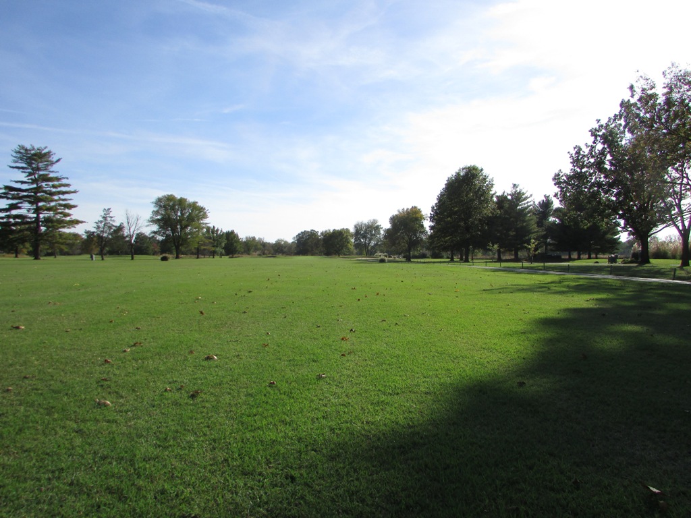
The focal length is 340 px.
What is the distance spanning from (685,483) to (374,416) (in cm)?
253

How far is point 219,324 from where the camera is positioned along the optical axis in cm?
807

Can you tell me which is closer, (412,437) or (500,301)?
(412,437)

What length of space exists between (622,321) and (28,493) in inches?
416

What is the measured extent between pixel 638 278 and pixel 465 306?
57.9 ft

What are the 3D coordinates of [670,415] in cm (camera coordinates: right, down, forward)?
(343, 165, 361)

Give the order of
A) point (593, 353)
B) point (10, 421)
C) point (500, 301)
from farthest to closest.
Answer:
point (500, 301) → point (593, 353) → point (10, 421)

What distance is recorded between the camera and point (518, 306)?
1046 cm

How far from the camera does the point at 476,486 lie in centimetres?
262

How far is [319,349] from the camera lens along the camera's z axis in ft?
19.9

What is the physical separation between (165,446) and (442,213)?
58.0m

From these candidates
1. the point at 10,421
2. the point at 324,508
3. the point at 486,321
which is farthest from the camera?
the point at 486,321

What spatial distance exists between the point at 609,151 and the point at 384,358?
38489 mm

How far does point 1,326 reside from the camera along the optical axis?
25.6ft

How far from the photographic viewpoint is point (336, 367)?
5.15 meters

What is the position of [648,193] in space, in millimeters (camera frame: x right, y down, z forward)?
(24761, -5383, 28016)

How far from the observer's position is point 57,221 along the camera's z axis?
2189 inches

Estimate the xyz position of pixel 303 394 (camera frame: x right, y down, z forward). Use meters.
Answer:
(-0.51, 1.67, 4.24)

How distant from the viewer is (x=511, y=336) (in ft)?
22.6

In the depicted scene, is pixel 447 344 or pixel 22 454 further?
pixel 447 344

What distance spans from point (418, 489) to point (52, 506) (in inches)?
105

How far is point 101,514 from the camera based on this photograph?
2.40 meters

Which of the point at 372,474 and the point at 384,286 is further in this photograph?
the point at 384,286
